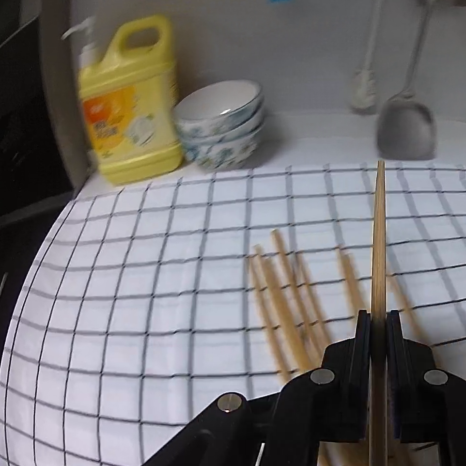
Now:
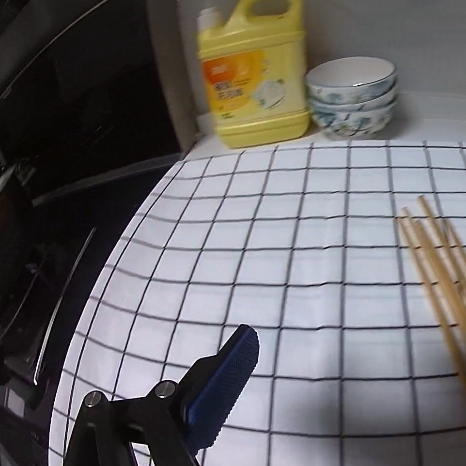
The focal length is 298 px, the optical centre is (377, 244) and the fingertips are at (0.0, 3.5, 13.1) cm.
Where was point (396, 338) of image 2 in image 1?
[238, 385]
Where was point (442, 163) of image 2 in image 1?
[305, 190]
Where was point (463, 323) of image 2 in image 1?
[304, 369]
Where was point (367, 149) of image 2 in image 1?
[230, 182]
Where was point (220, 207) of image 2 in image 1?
[98, 253]
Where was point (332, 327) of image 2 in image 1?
[182, 375]
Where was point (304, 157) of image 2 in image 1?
[171, 195]
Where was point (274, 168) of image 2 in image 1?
[144, 209]
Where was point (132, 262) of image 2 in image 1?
[32, 312]
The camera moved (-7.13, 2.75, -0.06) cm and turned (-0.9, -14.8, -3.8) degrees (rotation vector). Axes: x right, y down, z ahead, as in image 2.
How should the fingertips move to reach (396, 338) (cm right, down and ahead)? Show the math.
In image 1: (238, 385)
Lens distortion: too large to triangulate
Estimated depth ~ 20.5 cm
Right of the camera ~ 1.3 cm
Down from the camera ~ 6.7 cm
From the fingertips = (right, down, depth) - fingertips = (1.3, 6.7, 20.5) - (0.0, 3.5, 13.1) = (1.3, 3.2, 7.4) cm
Between the fingers? no
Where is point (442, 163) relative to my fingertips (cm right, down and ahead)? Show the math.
In image 1: (305, 190)
Lens distortion: too large to triangulate
Estimated depth ~ 34.4 cm
Right of the camera ~ 7.9 cm
Down from the camera ~ -9.8 cm
From the fingertips = (right, down, depth) - fingertips = (7.9, -9.8, 34.4) - (0.0, 3.5, 13.1) = (7.9, -13.3, 21.3) cm
Between the fingers? no
